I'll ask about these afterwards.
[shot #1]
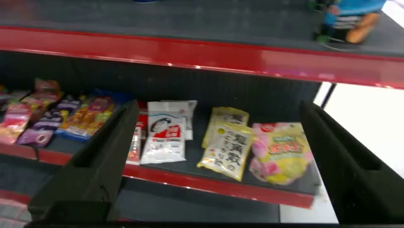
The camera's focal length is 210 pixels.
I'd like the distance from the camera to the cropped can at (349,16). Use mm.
Around 250 millimetres.

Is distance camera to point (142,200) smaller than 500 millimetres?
Nope.

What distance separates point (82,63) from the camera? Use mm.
Point (82,63) sits about 767 millimetres away.

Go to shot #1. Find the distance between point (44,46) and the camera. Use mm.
It's about 350 millimetres away.

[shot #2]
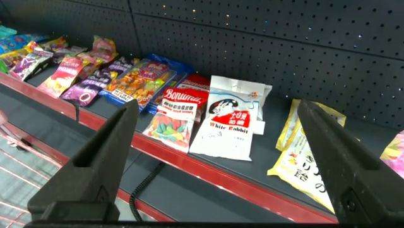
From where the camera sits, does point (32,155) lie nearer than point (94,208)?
Nope.

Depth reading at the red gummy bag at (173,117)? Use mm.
The camera is 523 millimetres from the red gummy bag at (173,117).

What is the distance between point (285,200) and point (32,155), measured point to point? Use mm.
Best guess: 1196 millimetres.

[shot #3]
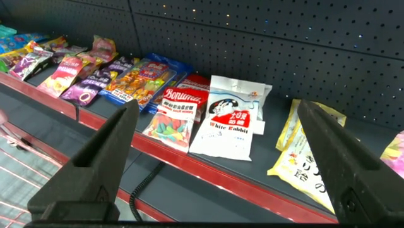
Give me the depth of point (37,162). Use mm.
Looks like 1010 millimetres.

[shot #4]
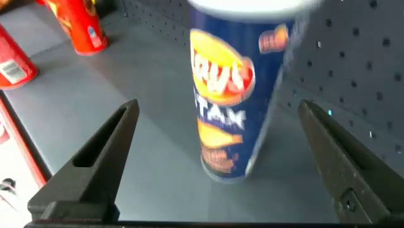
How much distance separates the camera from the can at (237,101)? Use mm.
Its depth is about 131 millimetres.

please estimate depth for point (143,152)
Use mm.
269 millimetres.

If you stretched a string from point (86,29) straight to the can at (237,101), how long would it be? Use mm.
Looks like 361 millimetres.

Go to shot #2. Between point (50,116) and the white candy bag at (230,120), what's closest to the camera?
The white candy bag at (230,120) is closer.

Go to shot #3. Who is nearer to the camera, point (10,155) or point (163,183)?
I'd say point (163,183).

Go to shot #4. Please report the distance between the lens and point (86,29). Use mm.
367 millimetres, roughly.

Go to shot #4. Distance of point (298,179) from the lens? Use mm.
Approximately 249 millimetres.

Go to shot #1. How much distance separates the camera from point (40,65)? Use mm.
817 millimetres from the camera.

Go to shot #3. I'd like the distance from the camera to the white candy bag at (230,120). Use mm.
About 493 millimetres from the camera.

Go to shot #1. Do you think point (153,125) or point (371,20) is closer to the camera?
Point (371,20) is closest.

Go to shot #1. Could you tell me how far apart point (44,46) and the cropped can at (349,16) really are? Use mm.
They're about 461 millimetres apart.

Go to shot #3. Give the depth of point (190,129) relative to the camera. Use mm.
Somewhere near 497 millimetres.

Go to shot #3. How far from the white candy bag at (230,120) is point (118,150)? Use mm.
Straight line: 409 millimetres.

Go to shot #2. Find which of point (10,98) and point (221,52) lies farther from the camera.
I'd go with point (10,98).

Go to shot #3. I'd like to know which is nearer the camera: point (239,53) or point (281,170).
point (281,170)

